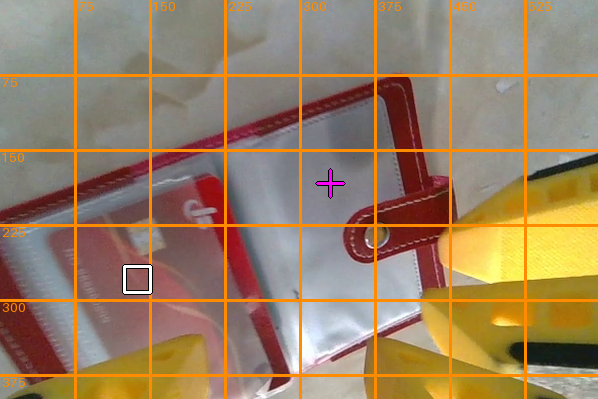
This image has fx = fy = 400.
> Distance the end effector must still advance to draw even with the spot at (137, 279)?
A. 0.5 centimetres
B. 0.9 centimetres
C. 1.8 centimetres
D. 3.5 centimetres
D.
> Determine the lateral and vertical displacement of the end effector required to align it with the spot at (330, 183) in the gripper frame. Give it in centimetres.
Right: 1.7 centimetres and up: 1.5 centimetres
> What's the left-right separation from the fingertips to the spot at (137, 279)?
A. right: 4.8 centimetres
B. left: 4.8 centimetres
B.
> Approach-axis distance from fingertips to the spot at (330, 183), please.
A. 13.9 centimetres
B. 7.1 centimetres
B.
